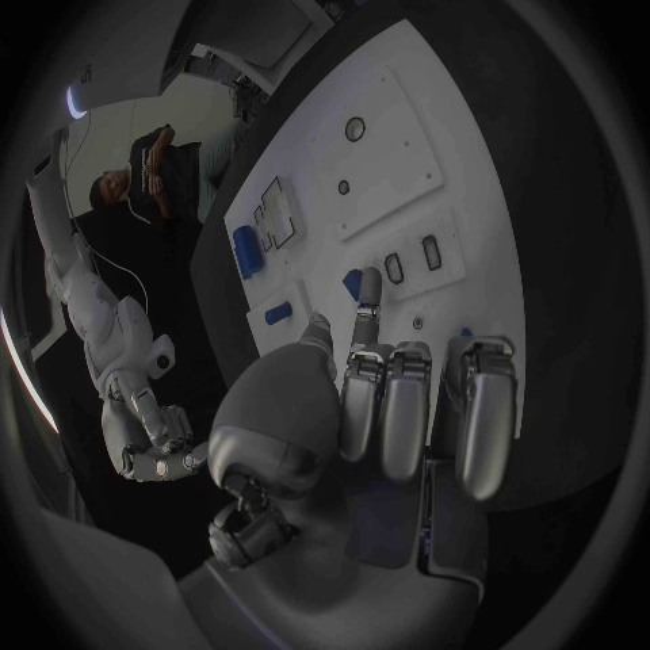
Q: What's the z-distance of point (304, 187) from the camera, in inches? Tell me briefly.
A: Point (304, 187) is at a depth of 8.1 inches.
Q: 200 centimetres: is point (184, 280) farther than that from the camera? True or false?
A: False
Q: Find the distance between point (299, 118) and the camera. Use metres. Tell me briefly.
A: Point (299, 118) is at a depth of 0.179 metres.
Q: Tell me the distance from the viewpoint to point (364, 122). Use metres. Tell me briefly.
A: Looking through the camera, point (364, 122) is about 0.137 metres away.
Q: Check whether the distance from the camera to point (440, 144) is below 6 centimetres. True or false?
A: False
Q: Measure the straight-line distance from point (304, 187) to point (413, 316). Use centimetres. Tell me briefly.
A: The actual distance between point (304, 187) and point (413, 316) is close to 17.7 centimetres.
